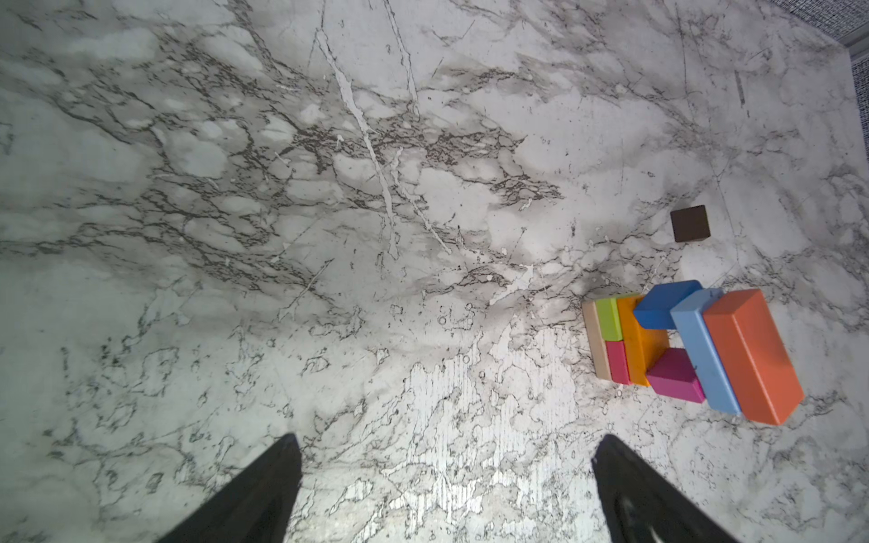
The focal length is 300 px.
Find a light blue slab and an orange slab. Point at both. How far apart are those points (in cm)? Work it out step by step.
Light blue slab: at (686, 313), depth ≈ 17.2 cm
Orange slab: at (740, 325), depth ≈ 15.4 cm
Gap in the image plane ≈ 1.4 cm
Depth gap = 17.2 - 15.4 = 1.8 cm
Total distance = sqrt(gap in the image plane^2 + depth gap^2) = sqrt(1.4^2 + 1.8^2) = 2.3 cm
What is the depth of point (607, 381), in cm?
25.1
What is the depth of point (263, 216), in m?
0.185
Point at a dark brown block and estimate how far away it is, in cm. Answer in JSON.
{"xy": [689, 219], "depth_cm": 29.3}
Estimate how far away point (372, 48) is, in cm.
22.1
